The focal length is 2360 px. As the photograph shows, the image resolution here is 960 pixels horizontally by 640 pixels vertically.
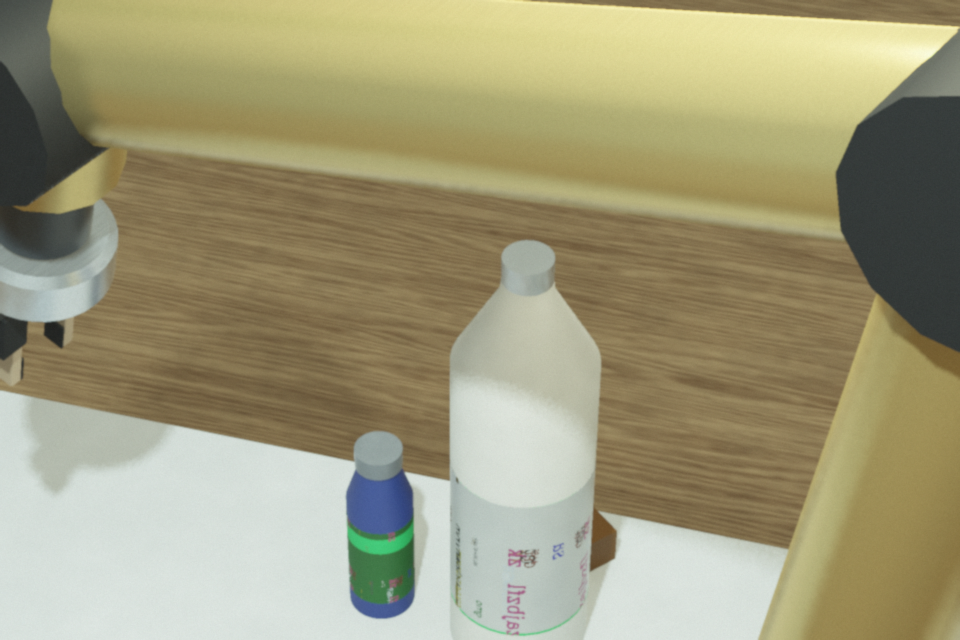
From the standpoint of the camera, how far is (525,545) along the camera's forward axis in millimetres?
1412

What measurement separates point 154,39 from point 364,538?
512 millimetres

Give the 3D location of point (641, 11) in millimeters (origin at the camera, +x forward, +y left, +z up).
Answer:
(907, -62, 119)

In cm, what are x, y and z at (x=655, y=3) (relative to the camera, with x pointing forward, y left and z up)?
(353.1, -26.3, 47.4)

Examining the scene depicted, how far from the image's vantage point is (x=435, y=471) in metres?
2.797

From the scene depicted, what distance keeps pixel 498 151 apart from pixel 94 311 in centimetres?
213.8

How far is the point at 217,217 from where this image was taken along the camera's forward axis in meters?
3.146

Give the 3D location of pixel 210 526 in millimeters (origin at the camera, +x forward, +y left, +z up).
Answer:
(1588, 181, -139)

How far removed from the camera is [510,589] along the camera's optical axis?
1439 millimetres

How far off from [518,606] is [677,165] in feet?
2.053

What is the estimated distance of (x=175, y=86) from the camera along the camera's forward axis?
103.6cm

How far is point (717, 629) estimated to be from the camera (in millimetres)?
1524

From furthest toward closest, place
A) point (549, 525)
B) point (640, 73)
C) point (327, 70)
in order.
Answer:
point (549, 525) → point (327, 70) → point (640, 73)

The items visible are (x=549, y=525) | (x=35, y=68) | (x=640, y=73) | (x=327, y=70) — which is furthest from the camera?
(x=549, y=525)

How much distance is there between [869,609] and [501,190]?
0.223m

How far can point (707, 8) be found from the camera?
3.522 m

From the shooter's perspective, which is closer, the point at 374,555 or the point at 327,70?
the point at 327,70

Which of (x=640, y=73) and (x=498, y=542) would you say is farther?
(x=498, y=542)

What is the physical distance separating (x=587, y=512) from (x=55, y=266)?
1.239 feet

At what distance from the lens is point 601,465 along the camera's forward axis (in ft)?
9.207

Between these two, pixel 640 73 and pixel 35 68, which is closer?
pixel 640 73

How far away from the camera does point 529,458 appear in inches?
53.65

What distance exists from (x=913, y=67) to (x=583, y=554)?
686 mm
